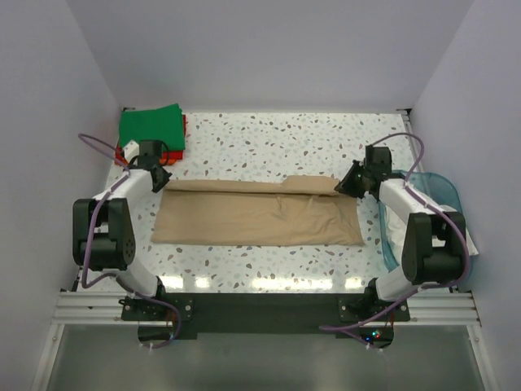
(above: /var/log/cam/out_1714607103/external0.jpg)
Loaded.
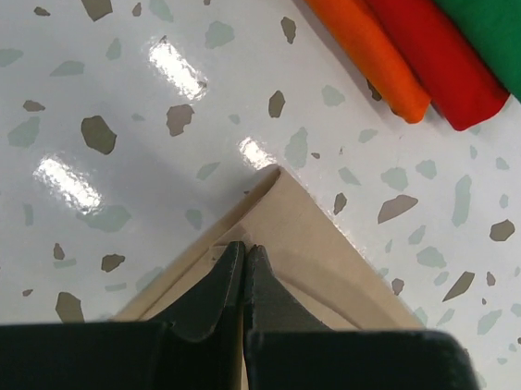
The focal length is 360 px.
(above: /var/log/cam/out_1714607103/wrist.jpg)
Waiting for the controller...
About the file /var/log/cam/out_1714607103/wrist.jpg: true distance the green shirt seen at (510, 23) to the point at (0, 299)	26 cm
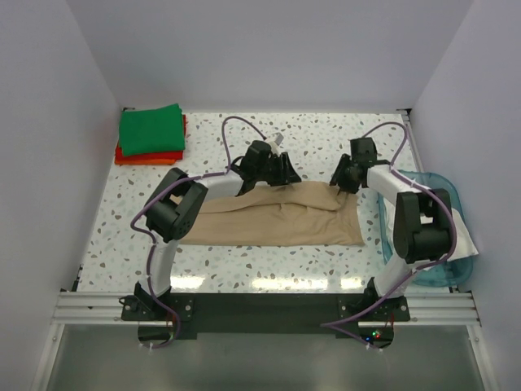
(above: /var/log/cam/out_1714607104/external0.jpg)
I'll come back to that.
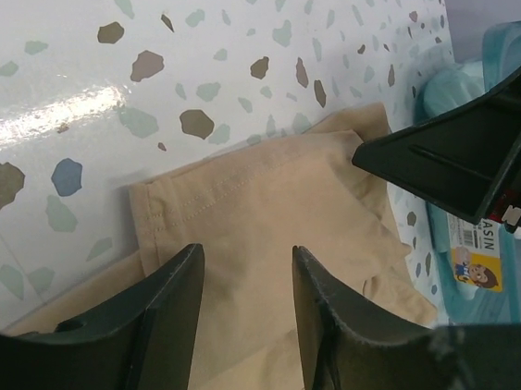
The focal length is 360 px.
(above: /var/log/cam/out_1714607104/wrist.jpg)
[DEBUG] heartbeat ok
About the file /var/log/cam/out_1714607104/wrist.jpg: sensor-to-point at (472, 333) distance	3 cm
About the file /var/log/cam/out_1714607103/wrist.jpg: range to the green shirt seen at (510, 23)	14 cm
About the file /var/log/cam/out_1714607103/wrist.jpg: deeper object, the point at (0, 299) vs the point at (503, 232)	the point at (503, 232)
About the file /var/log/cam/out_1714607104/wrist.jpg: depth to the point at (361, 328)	7 cm
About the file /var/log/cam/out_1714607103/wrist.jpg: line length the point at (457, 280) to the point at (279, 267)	12 cm
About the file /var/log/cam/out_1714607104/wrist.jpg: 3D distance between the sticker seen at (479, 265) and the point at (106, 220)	36 cm
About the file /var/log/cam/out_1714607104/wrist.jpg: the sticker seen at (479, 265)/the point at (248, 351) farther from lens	the sticker seen at (479, 265)
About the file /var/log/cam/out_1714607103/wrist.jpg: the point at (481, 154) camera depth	22 cm
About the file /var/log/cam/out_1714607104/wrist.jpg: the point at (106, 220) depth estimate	16 cm
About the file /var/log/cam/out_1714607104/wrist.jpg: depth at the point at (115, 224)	17 cm
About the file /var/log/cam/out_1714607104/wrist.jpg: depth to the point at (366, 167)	22 cm
